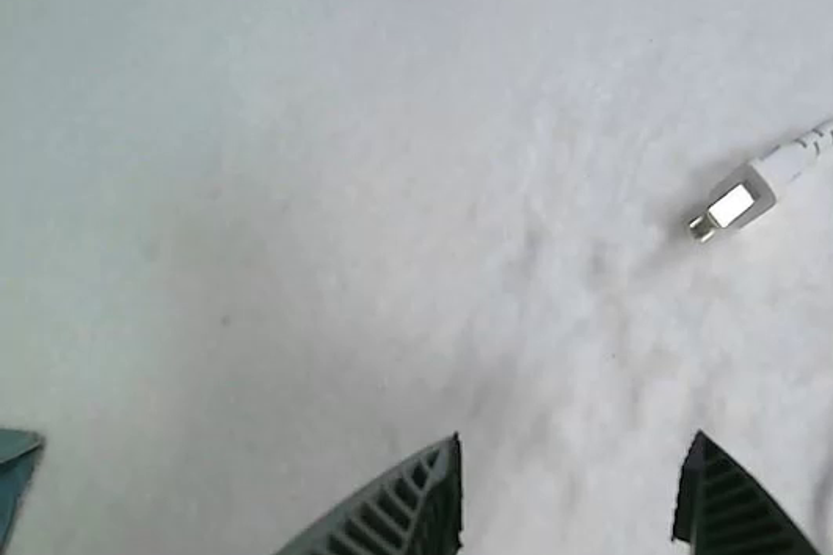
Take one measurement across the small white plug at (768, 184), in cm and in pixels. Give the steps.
Physical size ≈ 1.1 cm
Edge pixels: (751, 162), (779, 198)
Size in the image = √((779 − 751)² + (198 − 162)²) = 46 px
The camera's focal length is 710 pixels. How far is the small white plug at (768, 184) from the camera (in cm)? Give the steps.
Distance from the camera = focal length × physical size ÷ size in the image = 710 × 1.1 ÷ 46 = 17.0 cm
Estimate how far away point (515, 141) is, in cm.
19.5
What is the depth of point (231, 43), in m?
0.213
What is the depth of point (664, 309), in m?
0.177
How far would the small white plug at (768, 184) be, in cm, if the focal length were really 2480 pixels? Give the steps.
Distance from the camera = focal length × physical size ÷ size in the image = 2480 × 1.1 ÷ 46 = 59.3 cm
